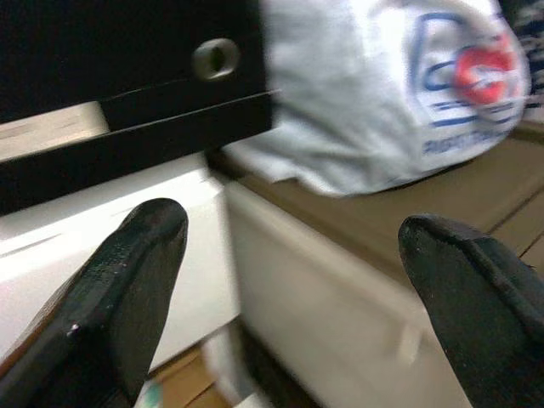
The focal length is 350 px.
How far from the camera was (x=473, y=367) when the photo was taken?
2.81 inches

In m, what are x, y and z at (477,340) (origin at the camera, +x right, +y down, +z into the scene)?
(0.040, 0.027, 0.069)

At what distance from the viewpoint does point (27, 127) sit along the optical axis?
0.197 metres

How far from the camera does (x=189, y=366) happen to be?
0.415 m

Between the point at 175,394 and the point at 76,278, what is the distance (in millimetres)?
405

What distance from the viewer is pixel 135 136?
0.230 m

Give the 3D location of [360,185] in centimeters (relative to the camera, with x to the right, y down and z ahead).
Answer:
(7.9, -1.6, 31.9)

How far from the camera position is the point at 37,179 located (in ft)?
0.691

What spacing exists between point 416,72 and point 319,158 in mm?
109

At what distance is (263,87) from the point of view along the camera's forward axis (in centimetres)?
26.6

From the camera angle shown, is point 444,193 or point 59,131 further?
point 444,193

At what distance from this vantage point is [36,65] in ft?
0.609

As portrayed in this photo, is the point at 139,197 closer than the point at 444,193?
Yes

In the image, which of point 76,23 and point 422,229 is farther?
point 76,23

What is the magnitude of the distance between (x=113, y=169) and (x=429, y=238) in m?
0.209

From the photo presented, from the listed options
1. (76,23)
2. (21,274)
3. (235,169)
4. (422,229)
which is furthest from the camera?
(235,169)

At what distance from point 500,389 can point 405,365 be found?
0.185m

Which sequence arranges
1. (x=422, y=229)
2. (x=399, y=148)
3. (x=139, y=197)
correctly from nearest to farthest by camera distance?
(x=422, y=229) < (x=139, y=197) < (x=399, y=148)

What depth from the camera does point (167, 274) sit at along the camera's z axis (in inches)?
3.33

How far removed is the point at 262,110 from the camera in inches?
10.75

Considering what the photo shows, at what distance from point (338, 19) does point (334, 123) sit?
8.4 cm

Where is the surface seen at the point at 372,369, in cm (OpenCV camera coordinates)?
(7.6, 12.8, 26.8)

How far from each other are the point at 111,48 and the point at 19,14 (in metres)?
0.043
